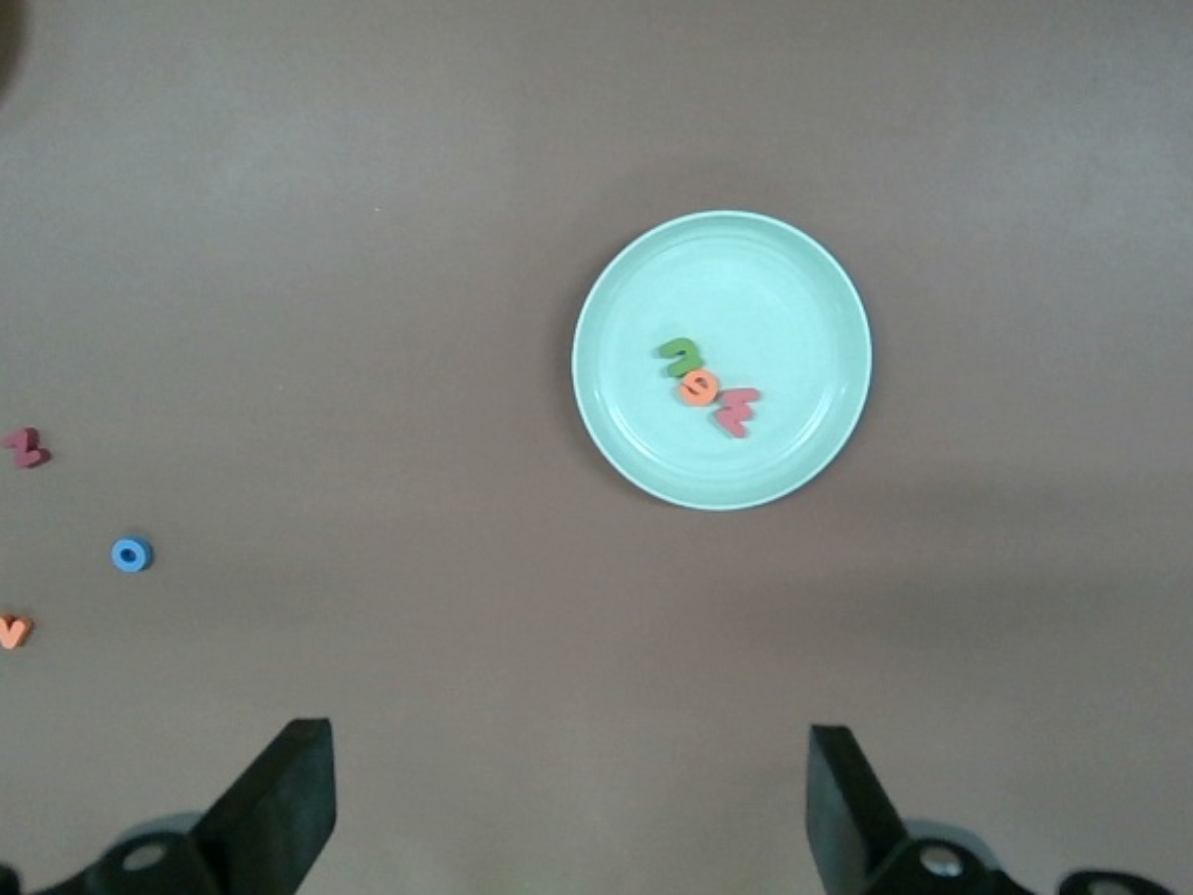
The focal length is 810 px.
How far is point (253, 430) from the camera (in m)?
0.571
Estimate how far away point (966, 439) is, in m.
0.569
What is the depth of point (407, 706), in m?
0.615
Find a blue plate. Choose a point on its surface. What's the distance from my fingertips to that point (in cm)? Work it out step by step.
Where the fingertips would meet: at (577, 743), depth ≈ 16.4 cm
Blue plate: at (731, 280), depth ≈ 54.2 cm
Forward = object depth − fingertip depth = 54.2 − 16.4 = 37.8 cm
Right of the fingertips ≈ 7.8 cm
Down from the fingertips ≈ -17.3 cm
Straight-line distance = √(forward² + right² + down²) = √(37.8² + 7.8² + (-17.3)²) = 42.3 cm
